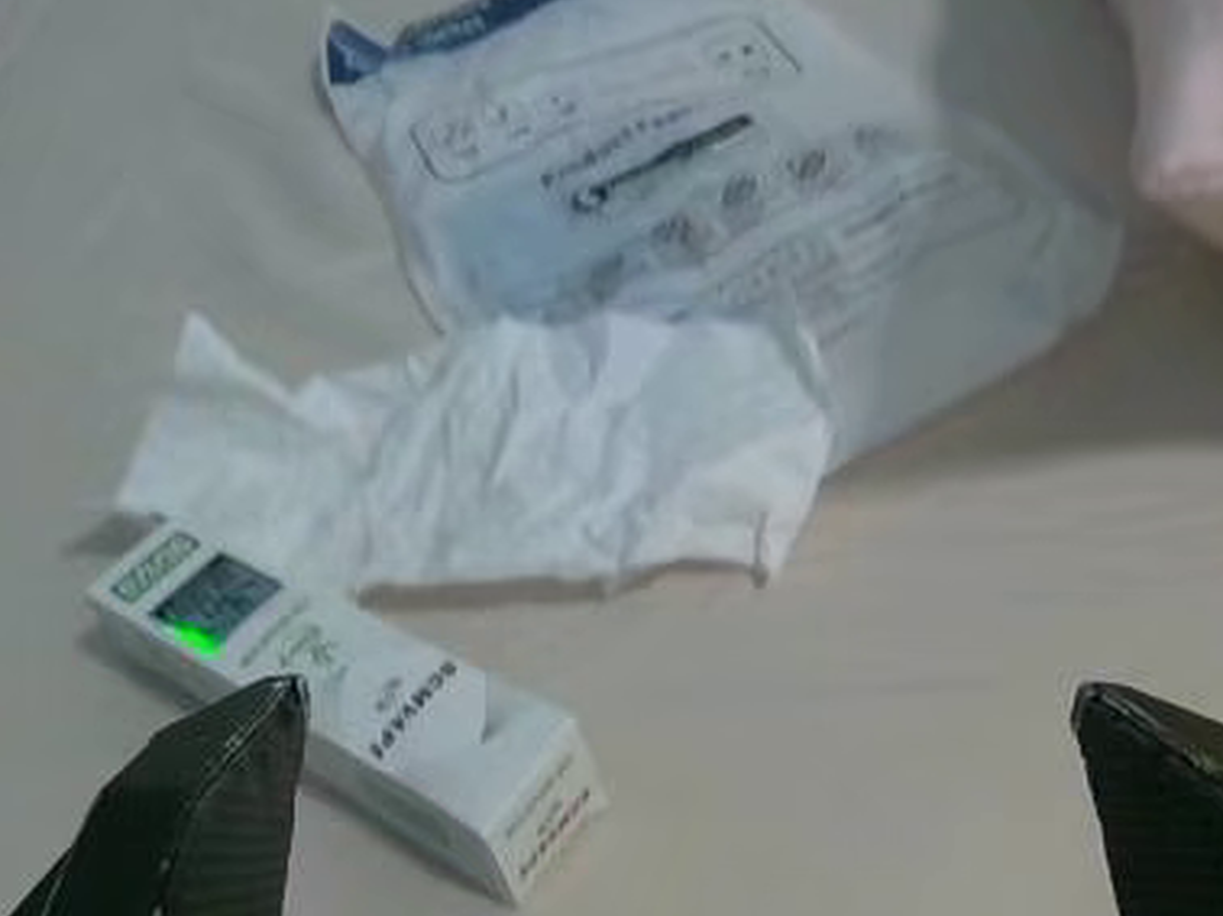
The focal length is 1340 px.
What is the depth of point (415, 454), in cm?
36.5
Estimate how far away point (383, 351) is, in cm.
41.6
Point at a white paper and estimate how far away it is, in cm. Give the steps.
Position in the image: (613, 448)
Endpoints: (133, 455), (826, 450)
Apparent span = sqrt((826 - 133)^2 + (455 - 450)^2) = 693 px
Actual span: about 19.4 cm
Depth = focal length * actual span / apparent span = 1340 * 19.4 / 693 = 37.5 cm
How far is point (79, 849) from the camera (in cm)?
8.0
